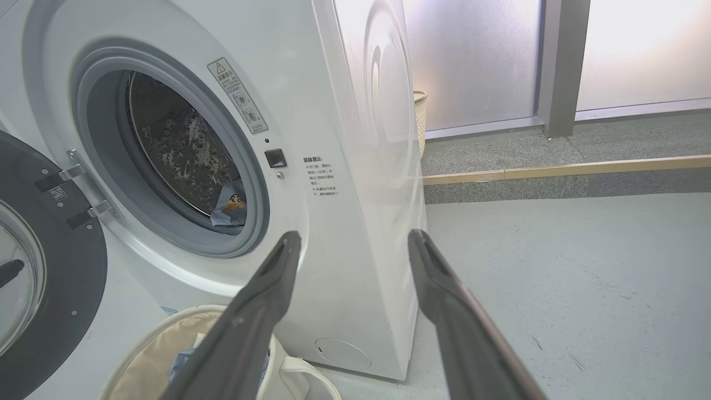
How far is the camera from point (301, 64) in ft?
0.749

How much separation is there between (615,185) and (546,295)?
1.437 feet

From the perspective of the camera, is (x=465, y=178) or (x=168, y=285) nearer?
(x=168, y=285)

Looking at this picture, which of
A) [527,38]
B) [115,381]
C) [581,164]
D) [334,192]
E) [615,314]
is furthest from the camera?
[527,38]

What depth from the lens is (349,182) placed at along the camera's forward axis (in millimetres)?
275

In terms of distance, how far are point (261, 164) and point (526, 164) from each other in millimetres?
796

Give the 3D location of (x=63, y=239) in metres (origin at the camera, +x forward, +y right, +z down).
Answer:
(0.411, -0.457, 0.067)

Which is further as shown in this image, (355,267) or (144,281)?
(144,281)

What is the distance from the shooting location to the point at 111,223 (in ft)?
1.594

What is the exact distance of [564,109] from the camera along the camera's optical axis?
0.862m

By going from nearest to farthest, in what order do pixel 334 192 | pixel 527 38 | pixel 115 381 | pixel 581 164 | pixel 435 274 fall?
pixel 435 274
pixel 334 192
pixel 115 381
pixel 581 164
pixel 527 38

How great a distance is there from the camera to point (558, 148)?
2.756 feet

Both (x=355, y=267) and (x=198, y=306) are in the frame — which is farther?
(x=198, y=306)

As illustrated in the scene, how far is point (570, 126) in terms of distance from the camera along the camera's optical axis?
0.879 metres

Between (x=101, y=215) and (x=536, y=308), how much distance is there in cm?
84.8

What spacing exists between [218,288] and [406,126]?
45.5 cm

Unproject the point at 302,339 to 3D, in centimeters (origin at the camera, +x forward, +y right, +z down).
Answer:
(48.6, -9.1, 25.4)

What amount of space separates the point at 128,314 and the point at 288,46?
952 millimetres

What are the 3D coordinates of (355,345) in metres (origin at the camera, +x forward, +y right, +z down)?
(0.445, 0.003, 0.242)

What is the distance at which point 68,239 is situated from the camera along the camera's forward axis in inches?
16.41

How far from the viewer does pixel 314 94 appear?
0.783 feet

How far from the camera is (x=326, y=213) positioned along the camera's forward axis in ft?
1.001

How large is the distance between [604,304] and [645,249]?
207mm
